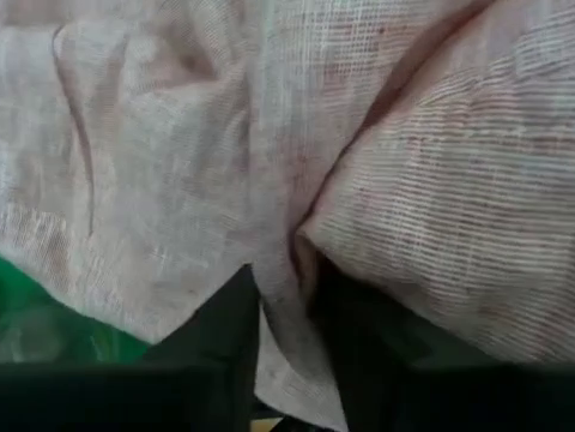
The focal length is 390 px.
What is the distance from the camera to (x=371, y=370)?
0.074 meters

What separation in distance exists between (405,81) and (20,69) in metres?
0.172

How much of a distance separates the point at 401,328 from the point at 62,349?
0.222 m

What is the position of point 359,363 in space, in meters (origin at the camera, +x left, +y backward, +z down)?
(-0.015, -0.080, 0.030)

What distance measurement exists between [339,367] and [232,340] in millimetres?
41

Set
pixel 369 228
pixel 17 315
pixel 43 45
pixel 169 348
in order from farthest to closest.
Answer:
pixel 17 315, pixel 43 45, pixel 369 228, pixel 169 348

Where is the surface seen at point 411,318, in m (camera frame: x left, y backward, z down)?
(-0.022, -0.071, 0.018)

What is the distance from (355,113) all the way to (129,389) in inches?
2.81

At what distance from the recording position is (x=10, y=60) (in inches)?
6.61

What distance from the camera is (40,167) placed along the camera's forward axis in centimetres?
18.1

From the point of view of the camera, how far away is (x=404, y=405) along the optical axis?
0.062 m

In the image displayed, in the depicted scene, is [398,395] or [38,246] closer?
[398,395]

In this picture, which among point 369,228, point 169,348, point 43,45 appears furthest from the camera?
point 43,45

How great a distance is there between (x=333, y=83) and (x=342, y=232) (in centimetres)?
3.2

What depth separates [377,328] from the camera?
0.070 m

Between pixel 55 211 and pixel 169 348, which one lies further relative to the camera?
pixel 55 211

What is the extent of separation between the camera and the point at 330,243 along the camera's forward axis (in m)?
0.086

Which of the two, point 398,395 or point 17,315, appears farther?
point 17,315

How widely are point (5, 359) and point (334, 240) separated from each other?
0.222 meters

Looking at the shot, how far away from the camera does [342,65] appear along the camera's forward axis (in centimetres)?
8.5

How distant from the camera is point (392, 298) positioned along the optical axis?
0.265 feet

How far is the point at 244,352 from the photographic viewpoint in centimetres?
6.6

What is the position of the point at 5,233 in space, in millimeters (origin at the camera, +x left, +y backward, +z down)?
(142, -185, 9)
